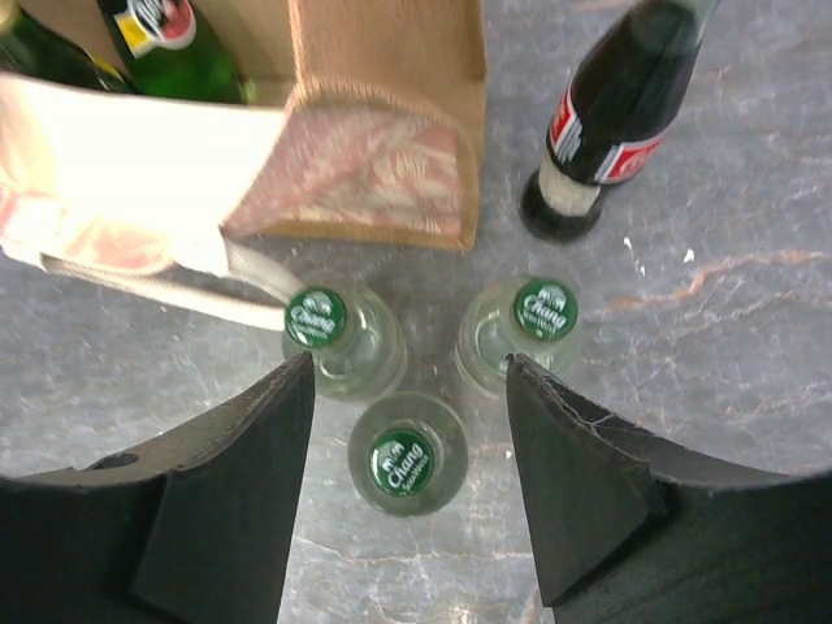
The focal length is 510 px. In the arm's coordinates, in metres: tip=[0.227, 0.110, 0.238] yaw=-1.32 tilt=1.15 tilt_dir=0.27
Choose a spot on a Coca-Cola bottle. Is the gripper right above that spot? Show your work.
Coca-Cola bottle: pixel (622, 98)
Going straight down, the gripper lands at: (429, 417)
Gap right in the picture ≈ 0.095 m
Gap up in the picture ≈ 0.133 m
Picture right, in the arm's axes = (cos(yaw), sin(yaw)) = (cos(-1.32), sin(-1.32)) = (0.248, -0.969)
Picture up, in the arm's axes = (-sin(yaw), cos(yaw)) = (0.969, 0.248)
Move = gap right * picture right + gap up * picture up = 0.095 * (0.248, -0.969) + 0.133 * (0.969, 0.248) = (0.152, -0.059) m
Goal = tip + move = (0.227, 0.110) + (0.152, -0.059) = (0.379, 0.051) m
Length of the move = sqrt(0.152^2 + (-0.059)^2) = 0.163 m
Lined up (within 0.02 m)? 0.163 >= 0.02, so no
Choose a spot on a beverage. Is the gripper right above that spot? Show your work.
Beverage: pixel (408, 447)
Going straight down, the gripper lands at: (429, 417)
Gap right in the picture ≈ -0.004 m
Gap up in the picture ≈ -0.022 m
Picture right, in the arm's axes = (cos(yaw), sin(yaw)) = (cos(-1.32), sin(-1.32)) = (0.248, -0.969)
Picture up, in the arm's axes = (-sin(yaw), cos(yaw)) = (0.969, 0.248)
Move = gap right * picture right + gap up * picture up = -0.004 * (0.248, -0.969) + (-0.022) * (0.969, 0.248) = (-0.022, -0.002) m
Goal = tip + move = (0.227, 0.110) + (-0.022, -0.002) = (0.205, 0.108) m
Length of the move = sqrt((-0.022)^2 + (-0.002)^2) = 0.022 m
Lined up (within 0.02 m)? 0.022 >= 0.02, so no
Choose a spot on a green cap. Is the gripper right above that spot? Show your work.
Green cap: pixel (544, 306)
Going straight down, the gripper lands at: (429, 417)
Gap right in the picture ≈ 0.053 m
Gap up in the picture ≈ 0.035 m
Picture right, in the arm's axes = (cos(yaw), sin(yaw)) = (cos(-1.32), sin(-1.32)) = (0.248, -0.969)
Picture up, in the arm's axes = (-sin(yaw), cos(yaw)) = (0.969, 0.248)
Move = gap right * picture right + gap up * picture up = 0.053 * (0.248, -0.969) + 0.035 * (0.969, 0.248) = (0.047, -0.043) m
Goal = tip + move = (0.227, 0.110) + (0.047, -0.043) = (0.274, 0.067) m
Length of the move = sqrt(0.047^2 + (-0.043)^2) = 0.064 m
Lined up (within 0.02 m)? 0.064 >= 0.02, so no
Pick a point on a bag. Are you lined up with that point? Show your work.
Bag: pixel (356, 146)
Going straight down, the gripper lands at: (429, 417)
Gap right in the picture ≈ -0.025 m
Gap up in the picture ≈ 0.104 m
Picture right, in the arm's axes = (cos(yaw), sin(yaw)) = (cos(-1.32), sin(-1.32)) = (0.248, -0.969)
Picture up, in the arm's axes = (-sin(yaw), cos(yaw)) = (0.969, 0.248)
Move = gap right * picture right + gap up * picture up = -0.025 * (0.248, -0.969) + 0.104 * (0.969, 0.248) = (0.095, 0.050) m
Goal = tip + move = (0.227, 0.110) + (0.095, 0.050) = (0.322, 0.160) m
Length of the move = sqrt(0.095^2 + 0.050^2) = 0.107 m
Lined up (within 0.02 m)? 0.107 >= 0.02, so no
